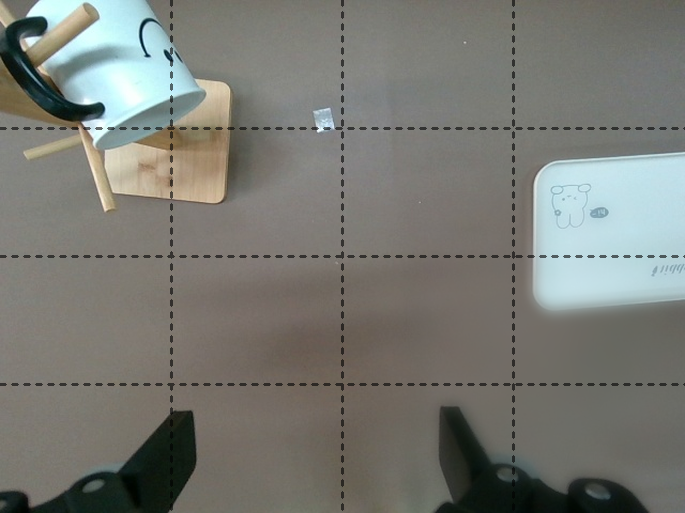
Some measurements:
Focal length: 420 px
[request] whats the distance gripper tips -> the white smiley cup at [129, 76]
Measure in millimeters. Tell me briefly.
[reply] That's about 263 mm.
